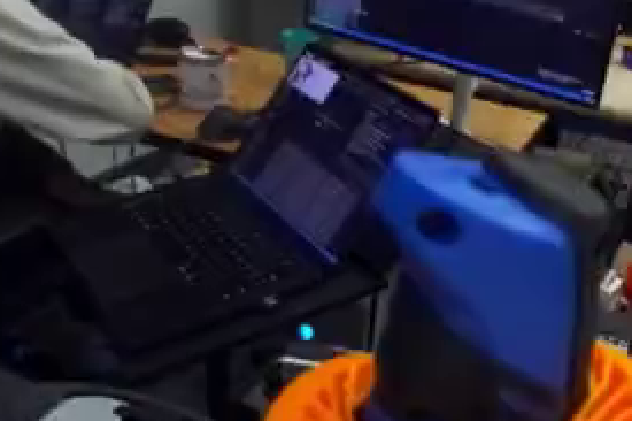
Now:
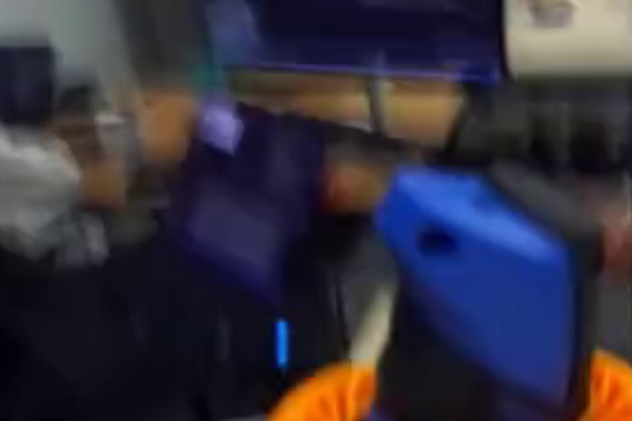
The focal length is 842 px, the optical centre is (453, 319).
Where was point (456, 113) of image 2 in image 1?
[533, 129]
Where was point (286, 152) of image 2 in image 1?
[374, 121]
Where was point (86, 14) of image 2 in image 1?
out of view
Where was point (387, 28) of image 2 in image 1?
[491, 29]
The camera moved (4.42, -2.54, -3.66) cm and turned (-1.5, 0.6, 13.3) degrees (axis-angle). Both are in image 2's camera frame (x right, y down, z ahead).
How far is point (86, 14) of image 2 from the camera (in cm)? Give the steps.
In image 1: out of view, so can't triangulate
Depth by eye ≈ 247.5 cm
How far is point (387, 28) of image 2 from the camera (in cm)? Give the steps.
In image 1: (491, 29)
Lens distortion: small
Corrected for the turn = (491, 29) rotated by (1.5, -0.6, -13.3) degrees = (412, 4)
Parallax in x = 412 - 387 = 25 px
Pixels from centre = 412 - 453 = -41 px
Depth = (focal length · move right - pixels from centre · move ahead) / parallax = (842 · 4.42 - (-41) · (-3.66)) / 25 = (3721.64 - 150.06) / 25 = 3571.58 / 25 = 142.9 cm
